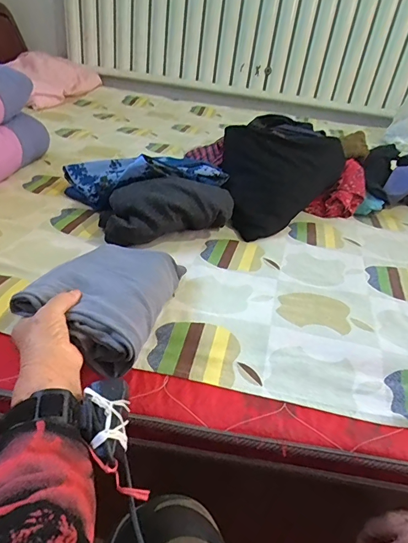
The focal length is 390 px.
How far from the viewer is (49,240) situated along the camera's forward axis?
73.3cm

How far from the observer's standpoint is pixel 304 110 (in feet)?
5.485

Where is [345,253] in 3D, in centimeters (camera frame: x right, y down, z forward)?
(28.8, -3.7, 78.4)

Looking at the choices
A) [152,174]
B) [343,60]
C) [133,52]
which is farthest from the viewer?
[343,60]

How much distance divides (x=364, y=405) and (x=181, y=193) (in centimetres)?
47.9

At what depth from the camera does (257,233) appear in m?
0.845

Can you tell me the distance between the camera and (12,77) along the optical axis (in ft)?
3.193

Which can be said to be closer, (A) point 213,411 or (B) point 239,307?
(A) point 213,411

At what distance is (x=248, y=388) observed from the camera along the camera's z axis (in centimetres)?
49.3

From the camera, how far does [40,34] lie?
1914mm

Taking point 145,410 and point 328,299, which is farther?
point 328,299

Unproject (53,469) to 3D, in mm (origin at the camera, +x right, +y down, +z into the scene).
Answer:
(-110, 145, 283)

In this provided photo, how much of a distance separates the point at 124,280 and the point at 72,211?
411 mm

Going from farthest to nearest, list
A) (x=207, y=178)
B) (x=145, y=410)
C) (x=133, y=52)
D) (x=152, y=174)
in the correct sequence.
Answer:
(x=133, y=52), (x=207, y=178), (x=152, y=174), (x=145, y=410)

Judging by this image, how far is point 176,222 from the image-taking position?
29.68 inches

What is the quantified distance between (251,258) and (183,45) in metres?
1.620

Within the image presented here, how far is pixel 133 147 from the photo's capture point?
51.05 inches

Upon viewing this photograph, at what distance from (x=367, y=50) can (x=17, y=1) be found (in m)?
1.865

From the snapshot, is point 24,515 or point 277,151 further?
point 277,151

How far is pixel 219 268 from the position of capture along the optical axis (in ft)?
2.349

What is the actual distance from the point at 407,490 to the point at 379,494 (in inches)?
1.28

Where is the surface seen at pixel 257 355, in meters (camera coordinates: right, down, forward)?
(0.074, 0.116, 0.535)

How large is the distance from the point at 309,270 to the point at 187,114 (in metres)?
1.274
